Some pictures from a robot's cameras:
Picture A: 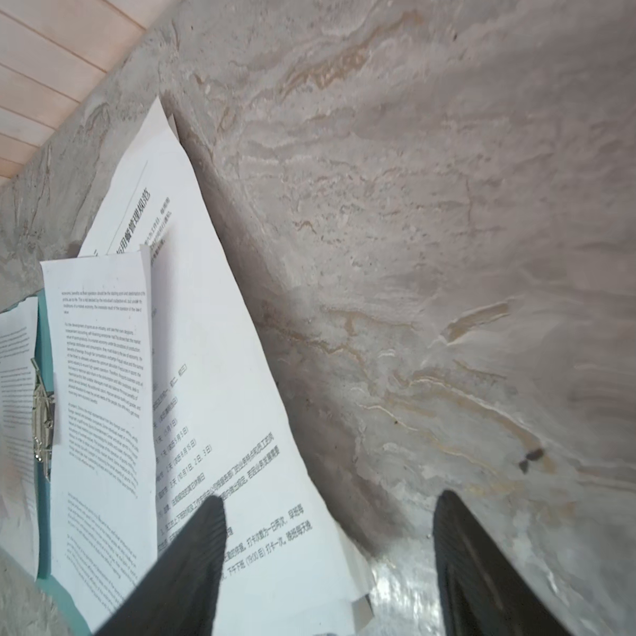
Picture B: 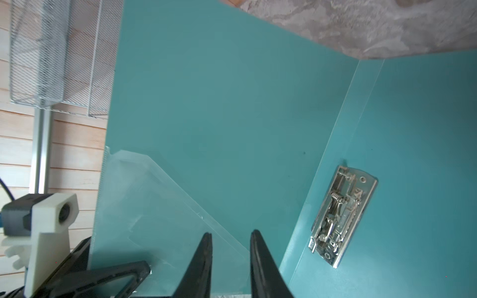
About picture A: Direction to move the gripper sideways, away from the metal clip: right.
